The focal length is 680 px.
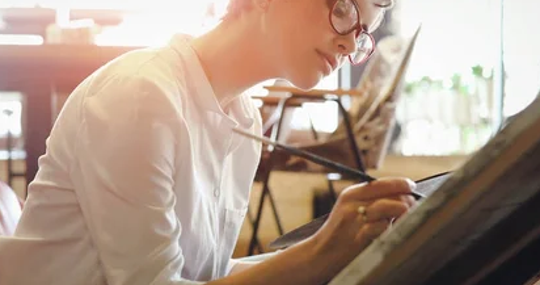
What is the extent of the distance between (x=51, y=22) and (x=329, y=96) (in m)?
1.12

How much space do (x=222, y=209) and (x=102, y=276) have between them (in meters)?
0.25

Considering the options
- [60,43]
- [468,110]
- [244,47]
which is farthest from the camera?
[468,110]

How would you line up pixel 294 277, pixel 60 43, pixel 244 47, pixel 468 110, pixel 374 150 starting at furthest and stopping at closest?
pixel 468 110, pixel 374 150, pixel 60 43, pixel 244 47, pixel 294 277

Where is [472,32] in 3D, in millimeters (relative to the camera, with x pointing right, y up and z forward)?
(1123, 611, 3875)

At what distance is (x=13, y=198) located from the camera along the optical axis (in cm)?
130

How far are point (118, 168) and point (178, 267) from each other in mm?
137

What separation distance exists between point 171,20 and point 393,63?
1442mm

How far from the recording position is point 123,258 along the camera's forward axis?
0.78 metres

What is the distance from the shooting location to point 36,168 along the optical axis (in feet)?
6.55

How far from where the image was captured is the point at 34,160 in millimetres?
2004

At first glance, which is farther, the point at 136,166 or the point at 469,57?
the point at 469,57

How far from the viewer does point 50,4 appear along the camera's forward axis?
4.01 meters

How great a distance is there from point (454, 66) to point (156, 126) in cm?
341

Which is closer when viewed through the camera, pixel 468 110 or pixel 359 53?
pixel 359 53

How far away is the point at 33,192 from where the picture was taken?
34.8 inches

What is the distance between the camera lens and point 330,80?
4.45 meters

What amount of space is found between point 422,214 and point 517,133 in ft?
0.25

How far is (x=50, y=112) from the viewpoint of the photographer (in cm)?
208

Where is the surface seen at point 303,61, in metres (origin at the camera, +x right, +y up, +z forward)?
(0.05, 0.11, 0.94)

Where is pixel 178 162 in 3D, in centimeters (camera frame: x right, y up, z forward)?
(-11, -2, 84)

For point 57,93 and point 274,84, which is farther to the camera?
point 274,84

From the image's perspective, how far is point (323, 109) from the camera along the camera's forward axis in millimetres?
4280
